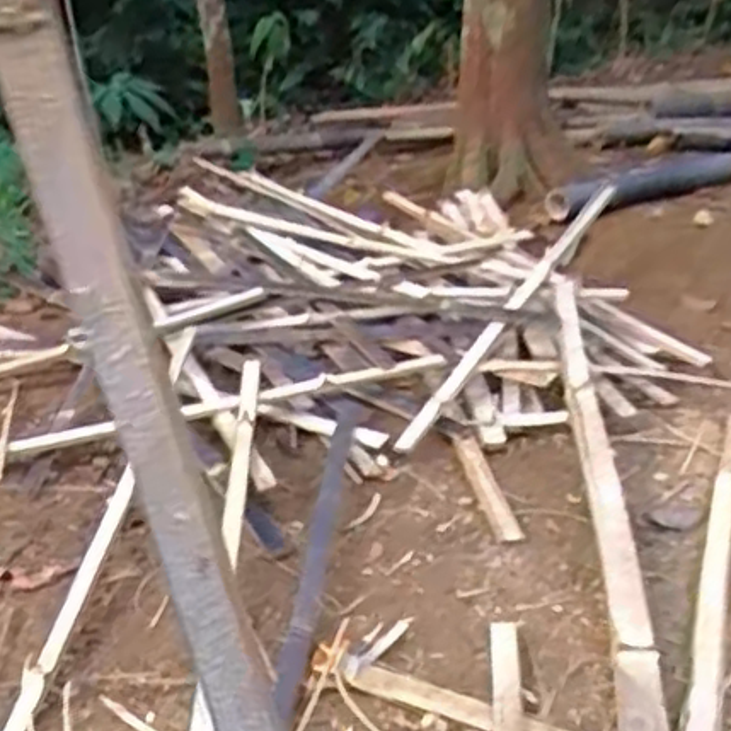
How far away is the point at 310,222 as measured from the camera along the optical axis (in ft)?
6.653

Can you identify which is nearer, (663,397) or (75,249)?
(75,249)

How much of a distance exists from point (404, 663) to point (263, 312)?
0.840m

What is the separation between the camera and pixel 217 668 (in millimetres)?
334

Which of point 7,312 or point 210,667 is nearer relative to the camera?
point 210,667

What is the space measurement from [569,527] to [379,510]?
233mm

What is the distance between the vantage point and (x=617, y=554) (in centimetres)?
106.6

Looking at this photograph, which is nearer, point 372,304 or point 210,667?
point 210,667

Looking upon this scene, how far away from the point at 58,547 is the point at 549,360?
31.19 inches

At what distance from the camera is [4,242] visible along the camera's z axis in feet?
6.919

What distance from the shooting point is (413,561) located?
110.6 cm

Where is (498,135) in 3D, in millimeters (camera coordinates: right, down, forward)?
(340, -591, 2530)

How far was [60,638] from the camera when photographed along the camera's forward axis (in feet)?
3.018

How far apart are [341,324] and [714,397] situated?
1.893 feet

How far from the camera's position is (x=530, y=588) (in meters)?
1.067

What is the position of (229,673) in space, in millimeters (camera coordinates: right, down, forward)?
(-49, 111, 335)

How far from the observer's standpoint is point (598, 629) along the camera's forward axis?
0.994m

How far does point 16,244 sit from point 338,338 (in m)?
0.941

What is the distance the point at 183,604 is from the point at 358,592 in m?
0.748

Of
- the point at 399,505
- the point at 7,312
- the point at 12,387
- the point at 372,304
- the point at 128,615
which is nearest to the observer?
the point at 128,615

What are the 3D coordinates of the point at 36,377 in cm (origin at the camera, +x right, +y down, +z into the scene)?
(-52.0, 1.9, 148.2)

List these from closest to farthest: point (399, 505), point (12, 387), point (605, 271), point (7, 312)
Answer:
1. point (399, 505)
2. point (12, 387)
3. point (7, 312)
4. point (605, 271)

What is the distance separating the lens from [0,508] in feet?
3.840
